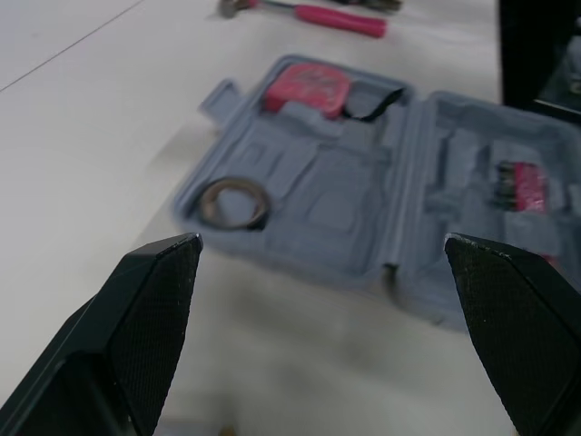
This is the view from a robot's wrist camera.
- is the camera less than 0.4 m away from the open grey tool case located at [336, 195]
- yes
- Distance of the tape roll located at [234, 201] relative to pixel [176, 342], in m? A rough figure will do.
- 0.14 m
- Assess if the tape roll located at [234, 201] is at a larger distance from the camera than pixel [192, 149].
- no
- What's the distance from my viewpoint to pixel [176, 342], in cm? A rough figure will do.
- 8 cm
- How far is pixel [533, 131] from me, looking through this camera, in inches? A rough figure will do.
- 11 in
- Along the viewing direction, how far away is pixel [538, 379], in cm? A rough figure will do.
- 6 cm
